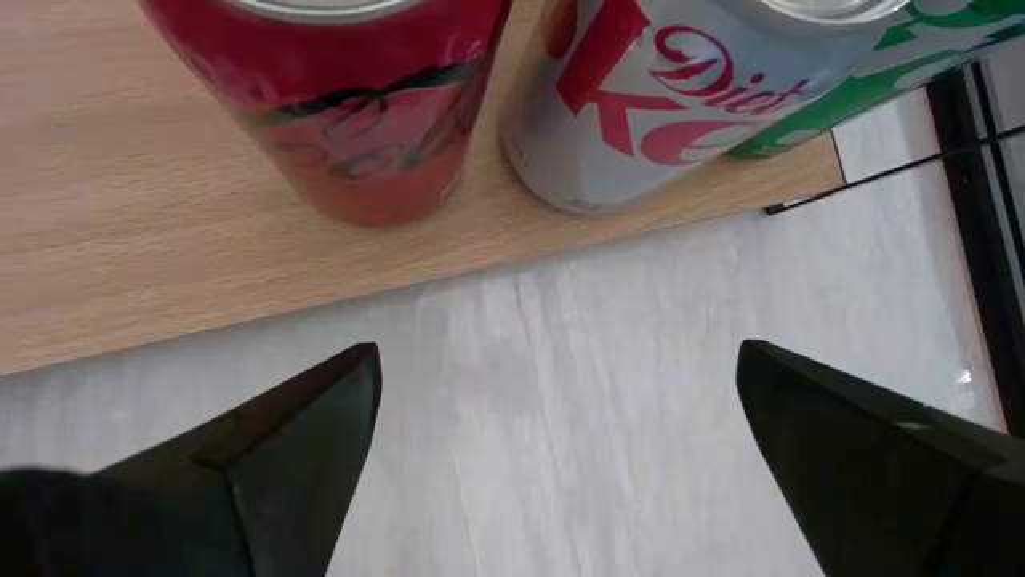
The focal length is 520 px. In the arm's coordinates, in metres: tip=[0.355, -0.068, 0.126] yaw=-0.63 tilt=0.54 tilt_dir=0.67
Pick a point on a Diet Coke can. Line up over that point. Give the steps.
Diet Coke can: pixel (673, 96)
Spot straight below the gripper: (491, 373)
Gap right in the picture ≈ 0.020 m
Gap up in the picture ≈ 0.057 m
Picture right, in the arm's axes = (cos(yaw), sin(yaw)) = (cos(-0.63), sin(-0.63)) = (0.808, -0.589)
Picture up, in the arm's axes = (-sin(yaw), cos(yaw)) = (0.589, 0.808)
Move = gap right · picture right + gap up · picture up = 0.020 · (0.808, -0.589) + 0.057 · (0.589, 0.808) = (0.050, 0.034) m
New position = tip + move = (0.355, -0.068) + (0.050, 0.034) = (0.405, -0.034) m
Distance to move = √(0.050² + 0.034²) = 0.060 m
Lined up already (within 0.02 m)? 0.060 ≥ 0.02, so no
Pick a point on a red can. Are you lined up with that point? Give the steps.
Red can: pixel (361, 112)
Spot straight below the gripper: (491, 373)
Gap right in the picture ≈ -0.041 m
Gap up in the picture ≈ 0.047 m
Picture right, in the arm's axes = (cos(yaw), sin(yaw)) = (cos(-0.63), sin(-0.63)) = (0.808, -0.589)
Picture up, in the arm's axes = (-sin(yaw), cos(yaw)) = (0.589, 0.808)
Move = gap right · picture right + gap up · picture up = -0.041 · (0.808, -0.589) + 0.047 · (0.589, 0.808) = (-0.005, 0.062) m
New position = tip + move = (0.355, -0.068) + (-0.005, 0.062) = (0.350, -0.006) m
Distance to move = √((-0.005)² + 0.062²) = 0.062 m
Lined up (within 0.02 m)? 0.062 ≥ 0.02, so no
